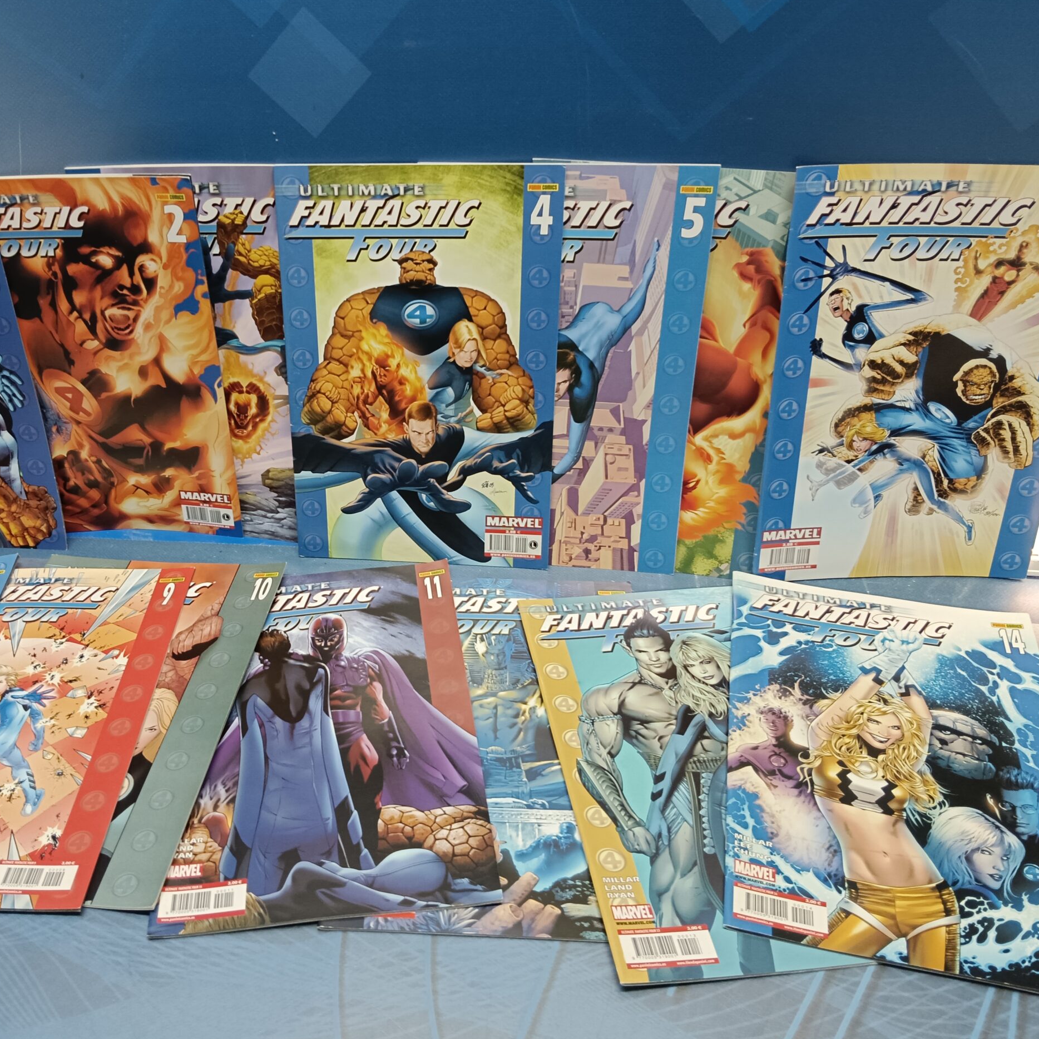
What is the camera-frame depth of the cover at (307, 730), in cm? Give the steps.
Opposite edges: (319, 573), (319, 920)
Real span across the line of sight ≈ 20.0 cm
Apparent span = 920 - 573 = 347 px
Focal length ≈ 1070 px
Depth = focal length × real span / apparent span = 1070 × 20.0 / 347 = 61.7 cm
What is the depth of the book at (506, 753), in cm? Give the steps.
Opposite edges: (483, 577), (483, 934)
Real span across the line of sight ≈ 20.2 cm
Apparent span = 934 - 577 = 357 px
Depth = focal length × real span / apparent span = 1070 × 20.2 / 357 = 60.5 cm
